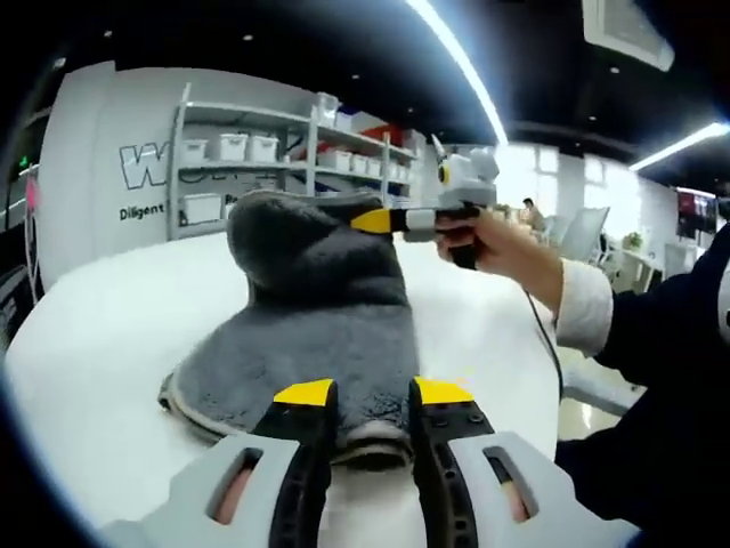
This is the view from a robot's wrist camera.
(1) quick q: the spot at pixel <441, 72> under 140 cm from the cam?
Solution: No.
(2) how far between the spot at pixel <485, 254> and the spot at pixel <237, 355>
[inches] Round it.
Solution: 11 in.
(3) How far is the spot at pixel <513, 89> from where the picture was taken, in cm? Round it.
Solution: 240 cm.
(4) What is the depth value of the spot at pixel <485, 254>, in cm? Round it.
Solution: 28 cm.
